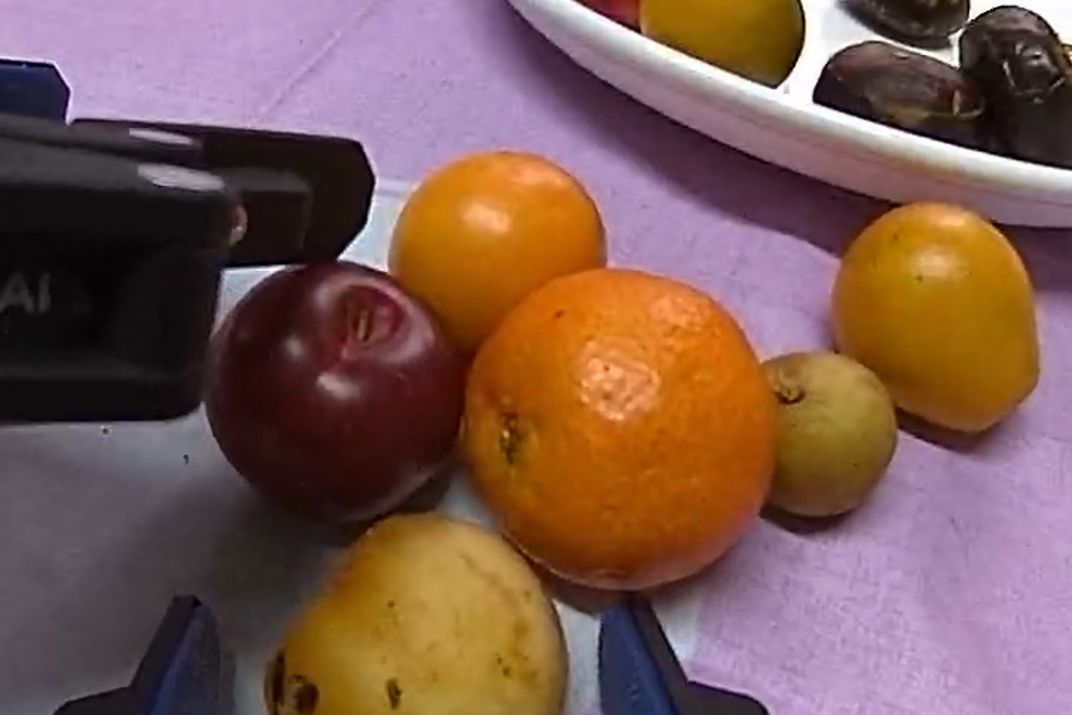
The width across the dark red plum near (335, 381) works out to 0.037 metres.
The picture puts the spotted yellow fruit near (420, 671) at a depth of 0.100 metres.
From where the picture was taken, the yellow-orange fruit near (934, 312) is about 0.134 metres away.
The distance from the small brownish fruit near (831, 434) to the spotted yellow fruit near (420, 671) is 0.070 metres.
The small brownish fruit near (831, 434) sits 0.125 metres from the camera.
